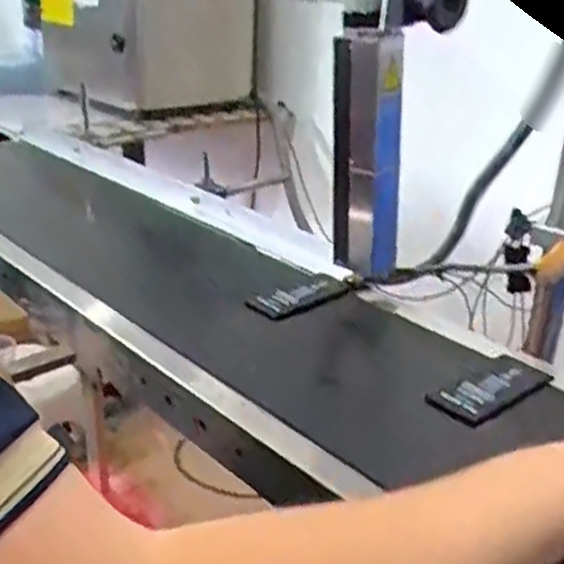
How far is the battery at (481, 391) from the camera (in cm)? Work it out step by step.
Opposite edges: (425, 400), (552, 377)
True size ~ 9.6 cm
Apparent size = sqrt((552 - 425)**2 + (400 - 377)**2) = 129 px
Focal length ~ 790 px
Distance = focal length * true size / apparent size = 790 * 9.6 / 129 = 58.8 cm
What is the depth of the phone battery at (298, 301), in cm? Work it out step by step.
Opposite edges: (254, 311), (351, 284)
True size ~ 9.2 cm
Apparent size = sqrt((351 - 254)**2 + (311 - 284)**2) = 101 px
Distance = focal length * true size / apparent size = 790 * 9.2 / 101 = 72.0 cm
